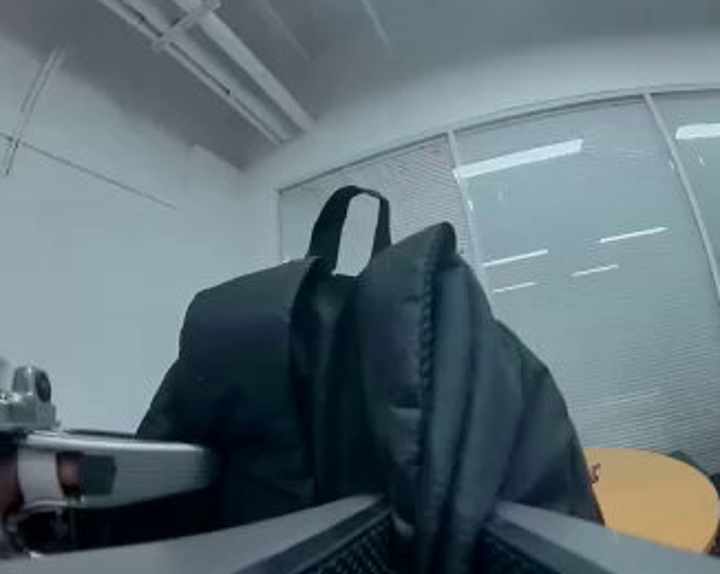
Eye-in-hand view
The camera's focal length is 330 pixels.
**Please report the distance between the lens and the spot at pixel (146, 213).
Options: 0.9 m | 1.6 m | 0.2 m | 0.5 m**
1.6 m

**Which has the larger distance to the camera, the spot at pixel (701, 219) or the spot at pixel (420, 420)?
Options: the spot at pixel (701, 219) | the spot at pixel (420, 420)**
the spot at pixel (701, 219)

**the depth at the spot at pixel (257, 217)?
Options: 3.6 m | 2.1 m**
2.1 m

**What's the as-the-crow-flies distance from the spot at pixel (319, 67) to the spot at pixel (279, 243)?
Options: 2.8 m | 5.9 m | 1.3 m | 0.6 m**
1.3 m

